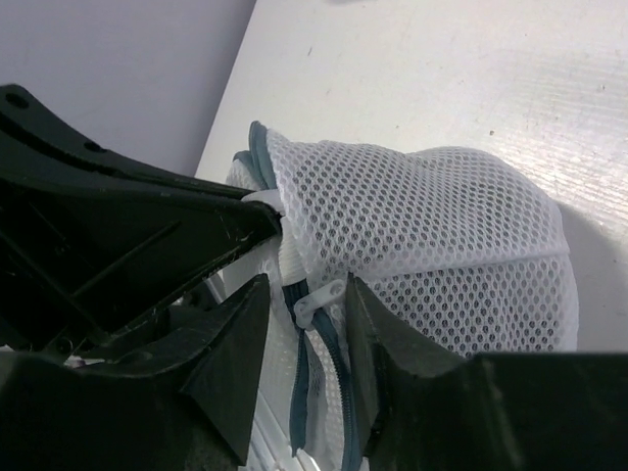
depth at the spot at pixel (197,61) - 64.4 cm.
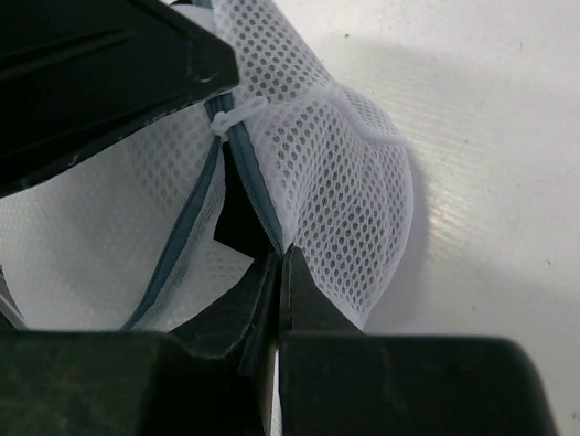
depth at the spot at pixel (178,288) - 15.4 cm.
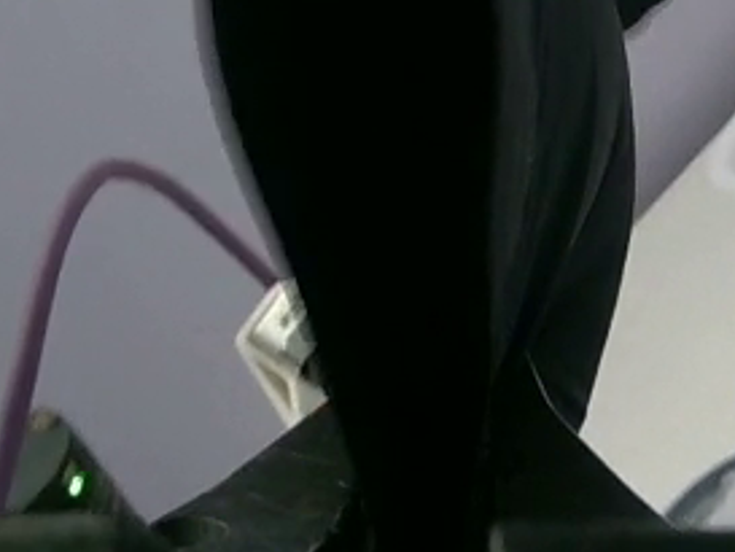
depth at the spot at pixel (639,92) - 79.6 cm.
